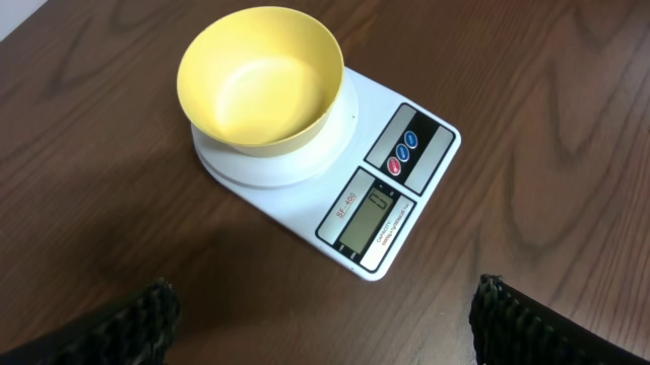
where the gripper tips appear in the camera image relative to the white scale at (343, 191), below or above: below
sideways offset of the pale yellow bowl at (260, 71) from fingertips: 0.057m left
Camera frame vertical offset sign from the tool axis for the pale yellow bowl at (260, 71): up
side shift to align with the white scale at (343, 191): 0.013m right
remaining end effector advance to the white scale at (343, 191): 0.163m
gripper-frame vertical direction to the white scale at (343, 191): down
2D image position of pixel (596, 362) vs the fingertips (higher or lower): lower
